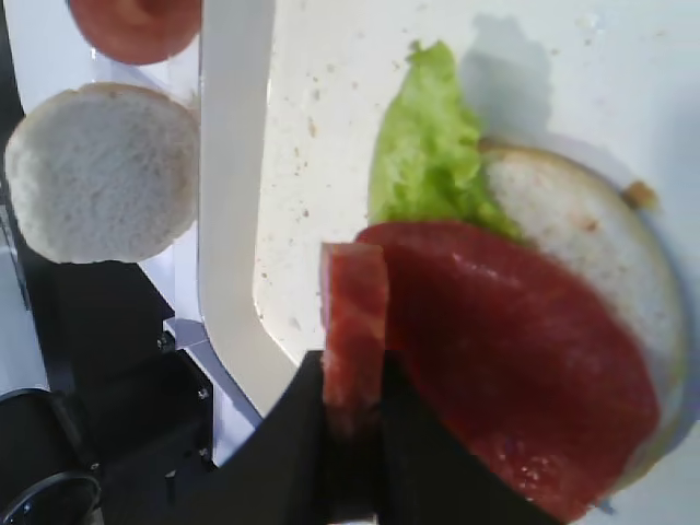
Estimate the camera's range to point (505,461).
~4.8 inches
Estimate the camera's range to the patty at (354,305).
~3.5 inches
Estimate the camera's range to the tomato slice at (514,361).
~4.5 inches
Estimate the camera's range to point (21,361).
~35.5 inches
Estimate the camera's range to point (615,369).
~4.1 inches
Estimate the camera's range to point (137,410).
~16.5 inches
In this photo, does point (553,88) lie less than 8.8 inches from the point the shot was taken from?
yep
